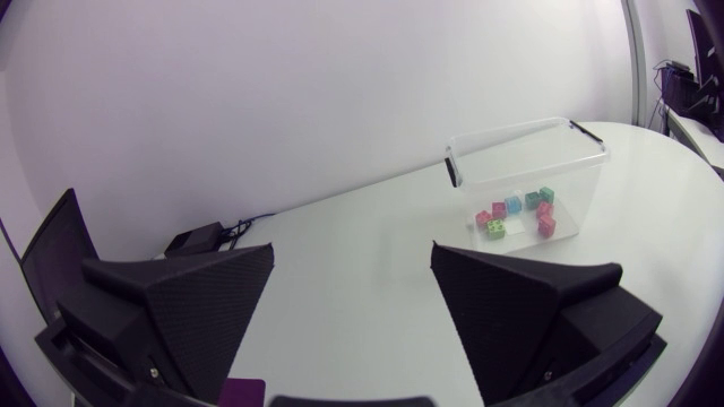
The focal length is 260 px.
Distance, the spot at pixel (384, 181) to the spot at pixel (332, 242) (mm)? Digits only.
275
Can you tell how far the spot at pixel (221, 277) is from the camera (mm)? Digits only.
65
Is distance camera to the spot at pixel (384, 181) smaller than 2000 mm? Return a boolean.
True
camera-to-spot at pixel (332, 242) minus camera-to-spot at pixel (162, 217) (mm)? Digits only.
-218
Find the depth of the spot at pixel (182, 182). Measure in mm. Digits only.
763
